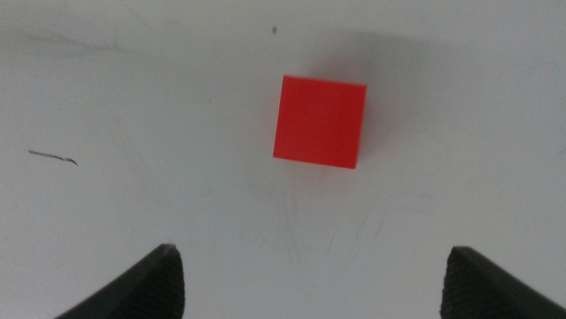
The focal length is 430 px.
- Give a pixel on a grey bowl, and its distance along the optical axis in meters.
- I can't answer that: there isn't a grey bowl in the photo.
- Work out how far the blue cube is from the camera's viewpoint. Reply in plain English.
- I can't answer that: there isn't a blue cube in the photo.
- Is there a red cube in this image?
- Yes
